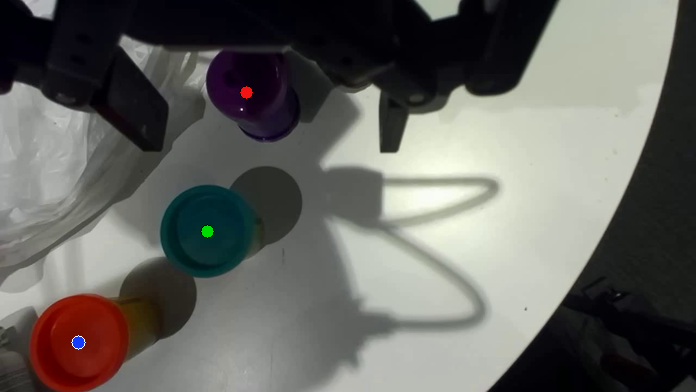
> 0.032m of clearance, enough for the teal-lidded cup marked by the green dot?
No.
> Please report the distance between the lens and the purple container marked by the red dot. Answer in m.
0.221m.
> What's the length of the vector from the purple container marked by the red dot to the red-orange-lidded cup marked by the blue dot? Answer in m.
0.166m.
